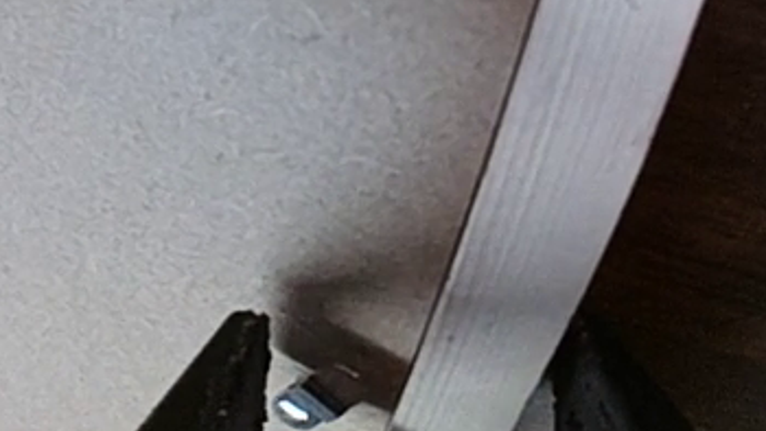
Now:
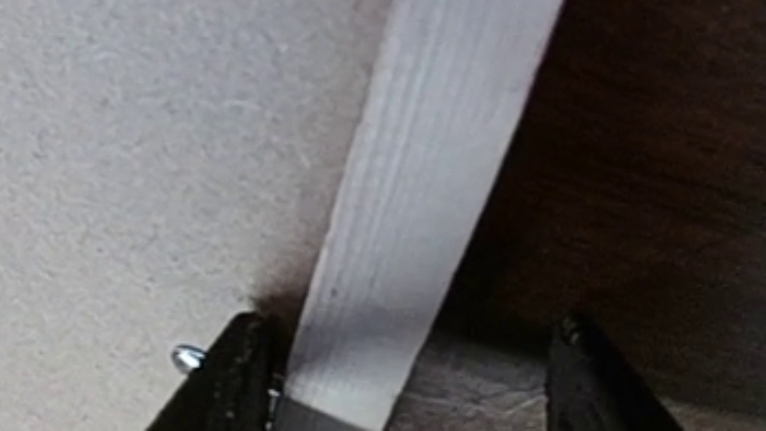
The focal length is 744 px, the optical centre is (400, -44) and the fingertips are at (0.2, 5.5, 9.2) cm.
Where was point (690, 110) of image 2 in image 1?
[712, 198]
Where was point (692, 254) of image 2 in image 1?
[711, 329]
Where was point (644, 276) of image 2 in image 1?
[666, 347]
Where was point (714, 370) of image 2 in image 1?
out of view
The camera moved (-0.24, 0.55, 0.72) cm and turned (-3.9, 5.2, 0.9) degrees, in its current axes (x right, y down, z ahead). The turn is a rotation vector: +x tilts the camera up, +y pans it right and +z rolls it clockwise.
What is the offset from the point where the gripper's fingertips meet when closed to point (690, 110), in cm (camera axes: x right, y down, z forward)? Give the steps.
Match in image 1: (712, 198)
Lens distortion: too large to triangulate
Depth ≈ 7.9 cm
Right of the camera ≈ 3.3 cm
Down from the camera ≈ 1.8 cm
From the fingertips = (right, down, depth) − fingertips = (3.3, 1.8, 7.9) − (0.2, 5.5, 9.2) = (3.1, -3.7, -1.3) cm
Would the fingertips close on that exact spot? no
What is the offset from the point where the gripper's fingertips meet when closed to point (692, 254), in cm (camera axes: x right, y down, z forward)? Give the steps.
Match in image 1: (711, 329)
Lens distortion: too large to triangulate
Depth ≈ 8.3 cm
Right of the camera ≈ 3.7 cm
Down from the camera ≈ 3.7 cm
From the fingertips = (right, down, depth) − fingertips = (3.7, 3.7, 8.3) − (0.2, 5.5, 9.2) = (3.5, -1.8, -0.9) cm
Would the fingertips close on that exact spot? no
